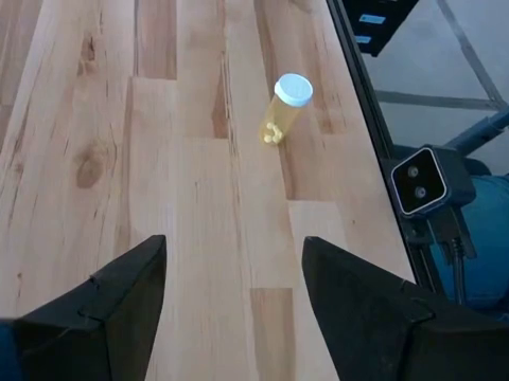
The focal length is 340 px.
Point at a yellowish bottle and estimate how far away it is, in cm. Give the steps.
Position in the image: (294, 89)
Endpoints: (271, 101), (296, 118)
Span in the image = sqrt((296 - 271)^2 + (118 - 101)^2) = 30 px
Actual span: about 2.4 cm
Depth = focal length * actual span / span in the image = 340 * 2.4 / 30 = 27.2 cm
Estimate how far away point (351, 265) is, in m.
0.084
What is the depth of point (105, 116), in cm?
28.6
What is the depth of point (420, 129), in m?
1.607
